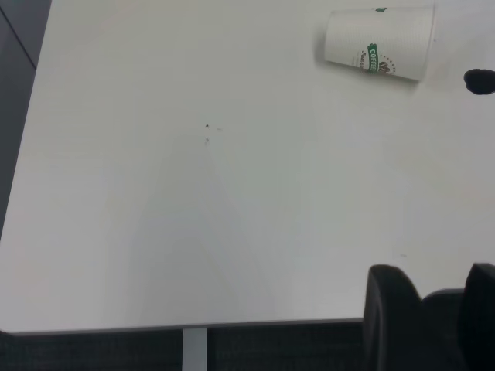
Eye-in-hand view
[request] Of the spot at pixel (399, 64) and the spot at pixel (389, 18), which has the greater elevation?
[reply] spot at pixel (389, 18)
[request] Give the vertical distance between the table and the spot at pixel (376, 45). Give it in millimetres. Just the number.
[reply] 51
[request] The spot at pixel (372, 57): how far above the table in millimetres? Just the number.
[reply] 38
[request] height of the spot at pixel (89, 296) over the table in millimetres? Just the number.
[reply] 0
